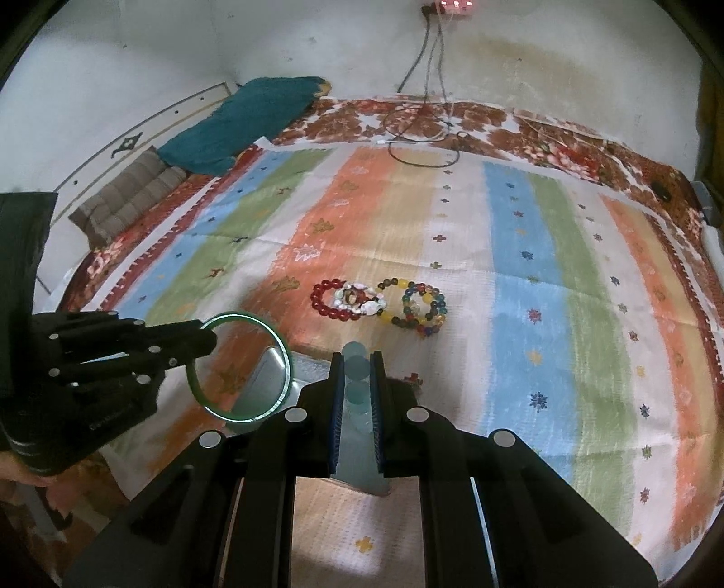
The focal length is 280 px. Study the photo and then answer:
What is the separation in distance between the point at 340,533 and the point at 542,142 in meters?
0.985

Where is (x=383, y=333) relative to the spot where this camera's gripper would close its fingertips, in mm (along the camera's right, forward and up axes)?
(24, 185, -6)

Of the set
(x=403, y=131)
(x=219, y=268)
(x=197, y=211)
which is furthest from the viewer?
(x=403, y=131)

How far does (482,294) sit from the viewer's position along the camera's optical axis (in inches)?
13.04

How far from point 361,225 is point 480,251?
0.629 feet

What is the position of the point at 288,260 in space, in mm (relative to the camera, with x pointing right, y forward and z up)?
(-107, 402, 53)

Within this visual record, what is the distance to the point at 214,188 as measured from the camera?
1.991 feet

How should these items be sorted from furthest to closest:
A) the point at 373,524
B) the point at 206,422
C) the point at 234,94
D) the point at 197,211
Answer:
the point at 234,94
the point at 197,211
the point at 206,422
the point at 373,524

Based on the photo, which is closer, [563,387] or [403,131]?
[563,387]

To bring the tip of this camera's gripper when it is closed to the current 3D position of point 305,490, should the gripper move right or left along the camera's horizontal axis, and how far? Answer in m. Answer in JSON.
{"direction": "left", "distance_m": 0.051}

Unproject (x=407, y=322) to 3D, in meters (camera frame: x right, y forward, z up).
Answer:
(0.054, 0.320, -0.031)

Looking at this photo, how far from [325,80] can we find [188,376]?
114.5 cm

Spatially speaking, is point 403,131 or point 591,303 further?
point 403,131

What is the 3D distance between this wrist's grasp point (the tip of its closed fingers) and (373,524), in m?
0.165

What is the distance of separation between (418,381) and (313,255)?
236mm

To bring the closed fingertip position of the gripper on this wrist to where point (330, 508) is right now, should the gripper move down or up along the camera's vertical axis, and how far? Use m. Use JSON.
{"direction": "down", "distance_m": 0.149}

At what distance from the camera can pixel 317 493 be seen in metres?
0.201

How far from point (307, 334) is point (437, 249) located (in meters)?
0.220

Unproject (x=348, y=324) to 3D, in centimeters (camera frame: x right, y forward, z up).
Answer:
(-1.5, 32.5, -3.3)

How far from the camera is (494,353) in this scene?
0.279 m

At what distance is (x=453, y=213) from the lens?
1.463 ft

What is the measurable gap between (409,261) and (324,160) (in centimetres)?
40.3

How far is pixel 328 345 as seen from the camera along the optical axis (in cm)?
30.9

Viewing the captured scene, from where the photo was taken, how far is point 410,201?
0.477 metres

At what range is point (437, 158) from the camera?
1.915 ft

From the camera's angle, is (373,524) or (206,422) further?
(206,422)

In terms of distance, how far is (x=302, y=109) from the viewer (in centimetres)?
83.7
